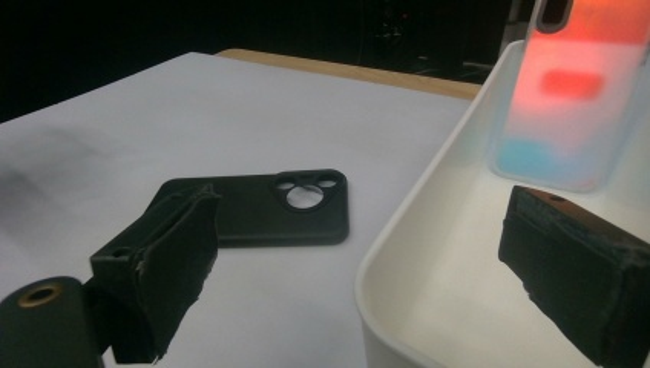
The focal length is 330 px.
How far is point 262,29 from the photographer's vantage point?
1.561 metres

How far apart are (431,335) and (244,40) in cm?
168.7

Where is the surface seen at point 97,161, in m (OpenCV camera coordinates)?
(-0.243, -0.023, 0.354)

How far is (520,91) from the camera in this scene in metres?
0.258

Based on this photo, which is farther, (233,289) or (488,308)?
(233,289)

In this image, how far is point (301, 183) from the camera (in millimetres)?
278

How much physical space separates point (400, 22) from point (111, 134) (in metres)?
1.870

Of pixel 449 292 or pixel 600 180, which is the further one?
pixel 600 180

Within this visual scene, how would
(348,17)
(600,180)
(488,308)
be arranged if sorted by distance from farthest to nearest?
(348,17) > (600,180) > (488,308)

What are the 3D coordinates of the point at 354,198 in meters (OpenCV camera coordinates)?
(0.025, 0.013, 0.274)

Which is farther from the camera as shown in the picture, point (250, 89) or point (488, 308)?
point (250, 89)

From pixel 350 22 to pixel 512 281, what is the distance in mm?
1524

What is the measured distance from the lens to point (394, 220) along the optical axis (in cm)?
12.0

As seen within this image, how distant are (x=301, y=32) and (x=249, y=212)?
57.30 inches

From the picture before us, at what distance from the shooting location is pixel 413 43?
2049mm

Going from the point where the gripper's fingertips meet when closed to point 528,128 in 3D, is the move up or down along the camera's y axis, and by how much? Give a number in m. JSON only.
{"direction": "up", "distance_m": 0.050}

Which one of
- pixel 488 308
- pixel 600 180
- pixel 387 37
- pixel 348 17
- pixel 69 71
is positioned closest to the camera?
pixel 488 308

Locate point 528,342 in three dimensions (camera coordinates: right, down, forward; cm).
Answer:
(10.6, 8.3, 17.2)

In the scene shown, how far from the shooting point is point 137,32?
3.724 ft

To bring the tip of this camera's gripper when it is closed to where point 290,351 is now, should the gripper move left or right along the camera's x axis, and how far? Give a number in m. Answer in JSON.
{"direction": "left", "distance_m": 0.027}

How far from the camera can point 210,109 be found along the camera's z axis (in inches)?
17.05

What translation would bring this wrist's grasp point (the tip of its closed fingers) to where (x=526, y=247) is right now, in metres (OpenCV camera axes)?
(0.043, 0.010, -0.028)

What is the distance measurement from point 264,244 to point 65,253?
0.155 metres

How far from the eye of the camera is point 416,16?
1.941 m

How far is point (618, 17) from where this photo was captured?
22.0cm

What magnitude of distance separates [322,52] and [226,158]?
146.2 centimetres

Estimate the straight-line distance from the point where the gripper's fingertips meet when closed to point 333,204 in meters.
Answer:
0.143
